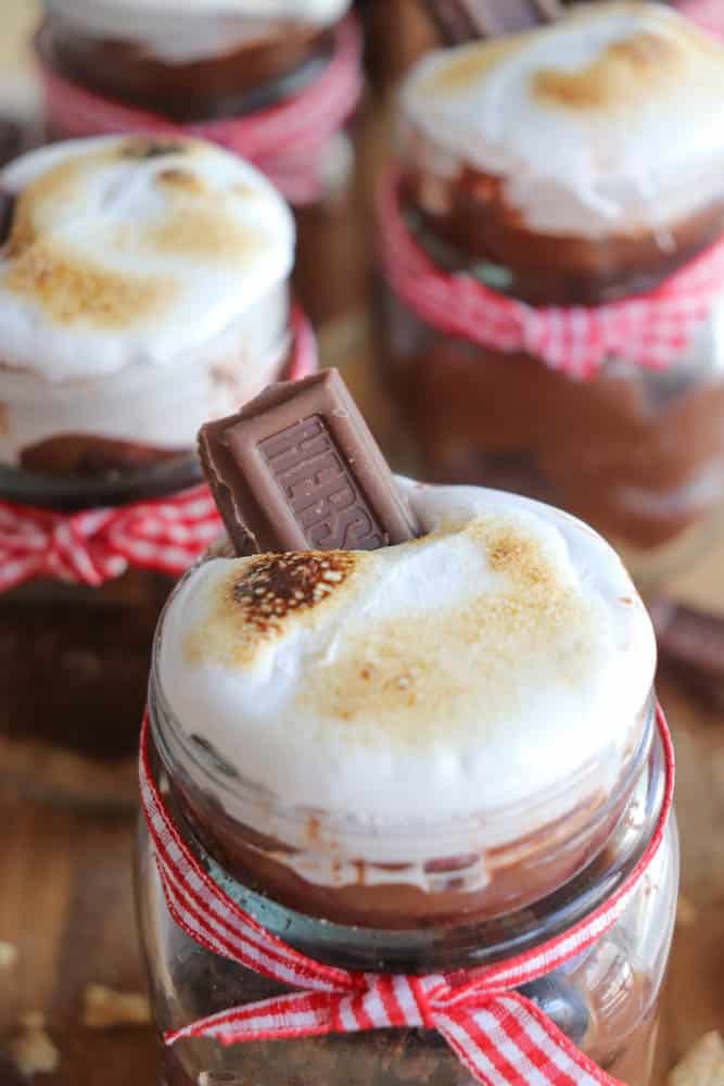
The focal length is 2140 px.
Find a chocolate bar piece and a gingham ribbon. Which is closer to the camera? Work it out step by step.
Chocolate bar piece: at (303, 474), depth ≈ 29.8 cm
Gingham ribbon: at (246, 135), depth ≈ 43.4 cm
Compare the depths: 29.8 < 43.4
Answer: chocolate bar piece
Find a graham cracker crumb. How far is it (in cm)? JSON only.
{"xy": [114, 1008], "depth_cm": 36.2}
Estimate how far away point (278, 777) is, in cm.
26.8
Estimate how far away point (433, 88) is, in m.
0.401
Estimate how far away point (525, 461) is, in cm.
41.6
